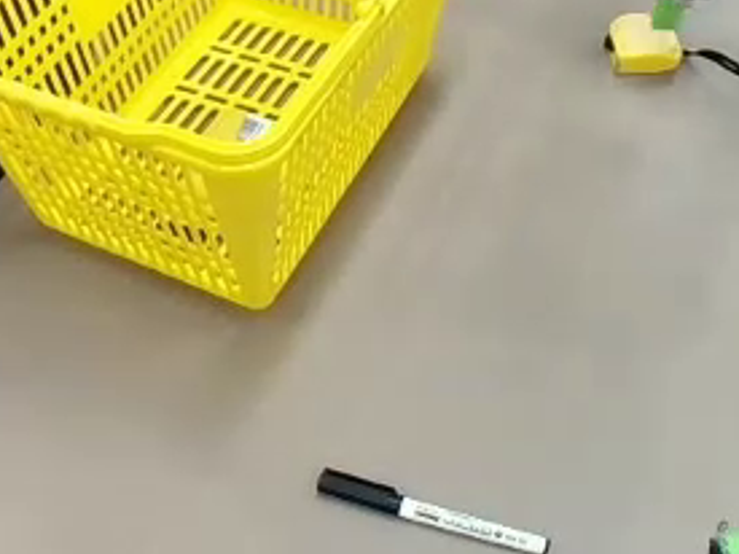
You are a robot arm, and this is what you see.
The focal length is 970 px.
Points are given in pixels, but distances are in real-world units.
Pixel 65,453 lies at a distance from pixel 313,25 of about 41 centimeters.
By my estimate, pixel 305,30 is 80 centimeters from the camera.
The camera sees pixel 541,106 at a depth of 75 centimeters.
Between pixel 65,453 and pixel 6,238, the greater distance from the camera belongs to pixel 6,238.
